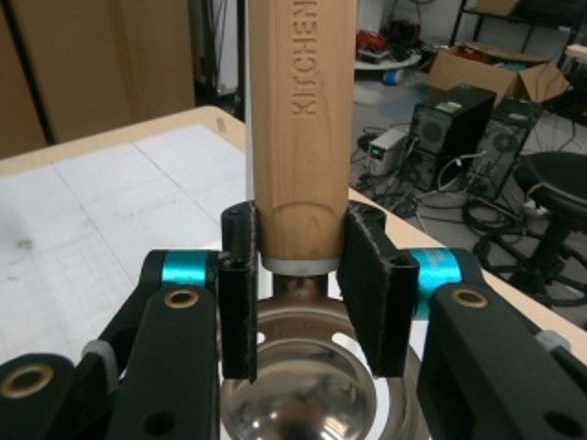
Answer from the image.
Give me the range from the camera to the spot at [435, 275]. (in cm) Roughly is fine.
It's 8 centimetres away.

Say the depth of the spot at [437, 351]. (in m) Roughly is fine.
Depth: 0.07 metres.

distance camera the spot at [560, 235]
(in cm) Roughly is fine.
Approximately 118 centimetres.

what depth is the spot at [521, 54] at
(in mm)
2651 millimetres, roughly.

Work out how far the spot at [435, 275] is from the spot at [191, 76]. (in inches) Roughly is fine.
Estimated: 90 inches.

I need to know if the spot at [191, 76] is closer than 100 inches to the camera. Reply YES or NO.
YES

